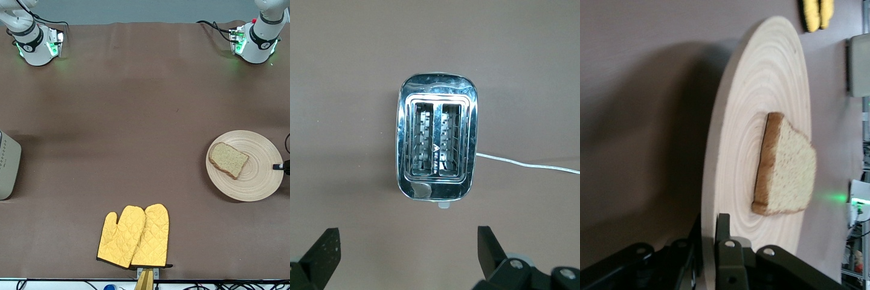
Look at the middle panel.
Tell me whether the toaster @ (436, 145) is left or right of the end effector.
I'm going with right.

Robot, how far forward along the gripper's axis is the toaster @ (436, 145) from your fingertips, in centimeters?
Roughly 28.4 cm.

